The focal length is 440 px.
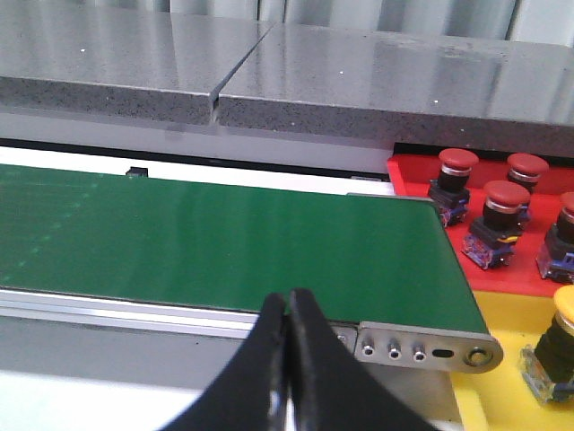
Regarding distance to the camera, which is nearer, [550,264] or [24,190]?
[24,190]

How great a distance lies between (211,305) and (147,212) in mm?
115

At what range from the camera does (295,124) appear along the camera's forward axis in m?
0.526

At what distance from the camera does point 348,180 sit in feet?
1.842

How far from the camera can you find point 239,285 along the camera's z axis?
27.6 centimetres

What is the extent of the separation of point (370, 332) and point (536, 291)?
0.175 meters

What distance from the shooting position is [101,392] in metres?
0.282

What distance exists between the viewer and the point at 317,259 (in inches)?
11.94

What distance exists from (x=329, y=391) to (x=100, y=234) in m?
0.279

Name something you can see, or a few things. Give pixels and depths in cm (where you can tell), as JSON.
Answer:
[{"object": "yellow button", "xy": [562, 345], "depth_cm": 27.4}, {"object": "red tray", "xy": [408, 175]}, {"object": "green conveyor belt", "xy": [225, 243], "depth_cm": 31.2}, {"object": "yellow tray", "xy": [511, 324], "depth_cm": 34.6}]

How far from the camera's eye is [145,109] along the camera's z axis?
0.531 m

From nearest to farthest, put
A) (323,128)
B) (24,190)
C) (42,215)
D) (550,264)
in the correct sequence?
1. (42,215)
2. (24,190)
3. (550,264)
4. (323,128)

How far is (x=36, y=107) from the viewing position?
54.6 cm

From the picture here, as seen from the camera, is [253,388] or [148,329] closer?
[253,388]

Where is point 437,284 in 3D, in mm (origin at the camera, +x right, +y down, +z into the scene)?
(100, 51, 289)

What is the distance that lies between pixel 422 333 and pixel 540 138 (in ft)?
1.216

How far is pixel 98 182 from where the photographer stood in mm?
373

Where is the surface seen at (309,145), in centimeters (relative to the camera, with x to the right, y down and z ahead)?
(3.2, -7.6, 55.5)
